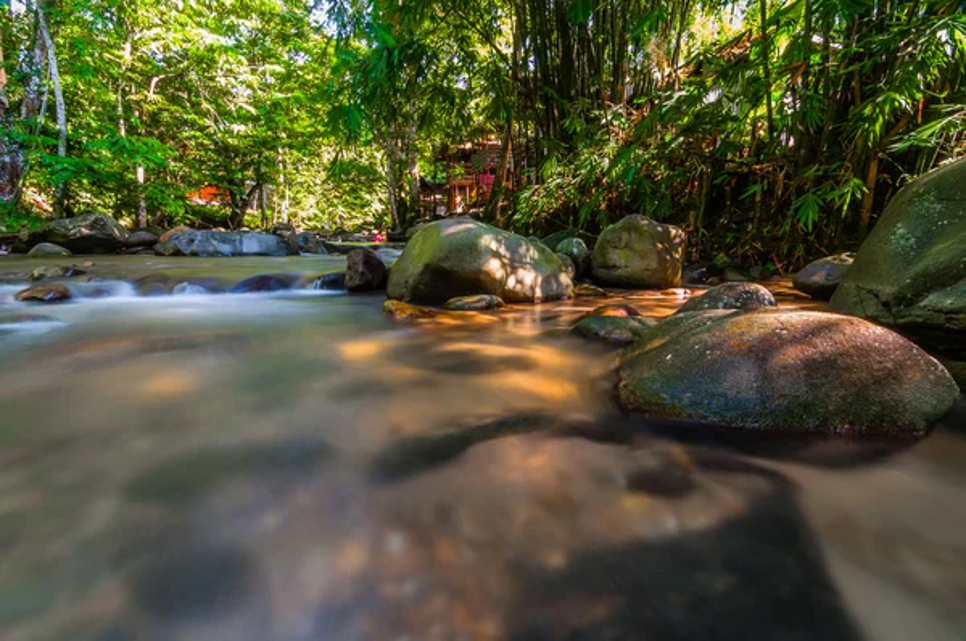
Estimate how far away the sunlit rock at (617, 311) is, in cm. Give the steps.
Edge pixels: (588, 313), (640, 315)
True size ≈ 35.7 cm
Apparent size = sqrt((640 - 588)^2 + (315 - 313)^2) = 52 px
Focal length ≈ 430 px
Depth = focal length * true size / apparent size = 430 * 35.7 / 52 = 295.2 cm
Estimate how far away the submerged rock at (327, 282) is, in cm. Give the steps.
Edge pixels: (312, 284), (345, 284)
True size ≈ 38.8 cm
Apparent size = 345 - 312 = 33 px
Depth = focal length * true size / apparent size = 430 * 38.8 / 33 = 505.6 cm
